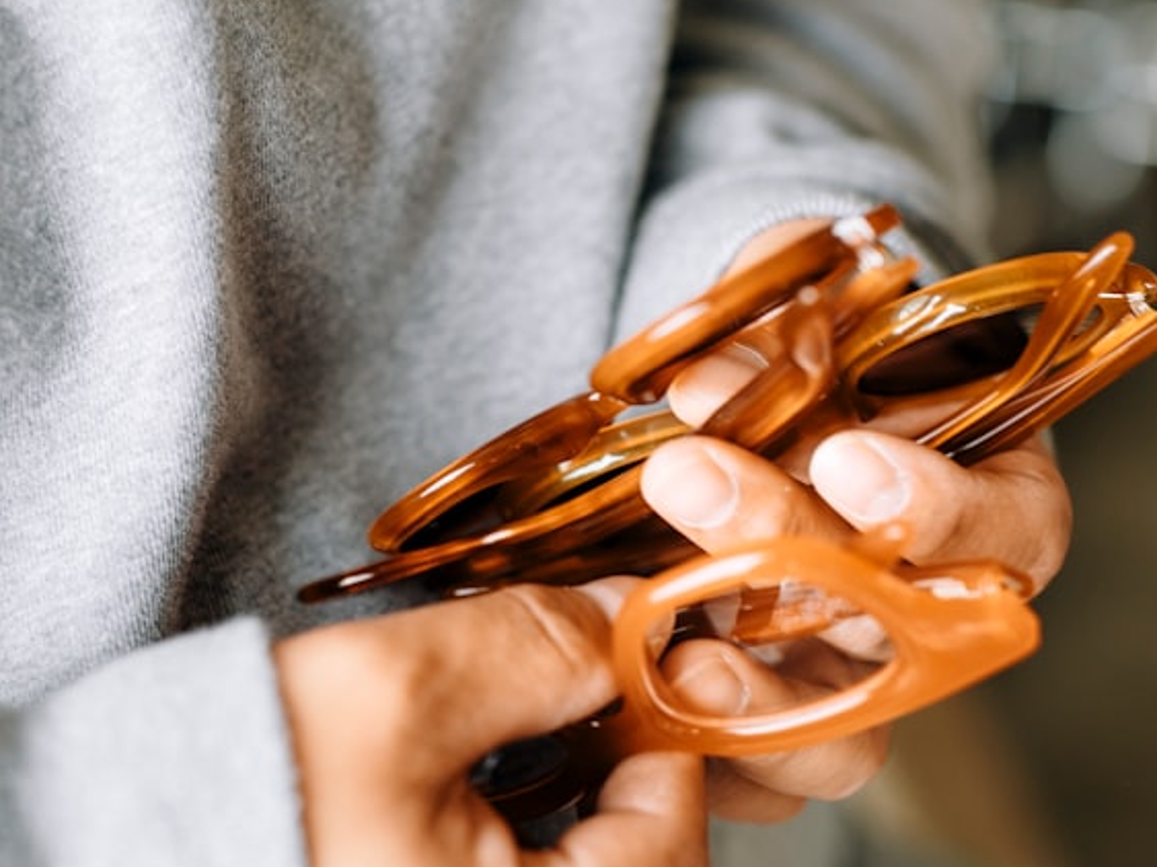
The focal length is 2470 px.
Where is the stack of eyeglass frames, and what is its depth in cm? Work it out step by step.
Position in the image: (796, 399)
Opposite edges: (309, 598), (1155, 280)
Size in pixels = √((1155 - 309)² + (598 - 280)²) = 904 px
Real size ≈ 14.5 cm
Depth = focal length × real size / size in pixels = 2470 × 14.5 / 904 = 39.6 cm
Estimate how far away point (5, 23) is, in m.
0.40
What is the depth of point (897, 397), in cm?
43.6
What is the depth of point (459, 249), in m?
0.46
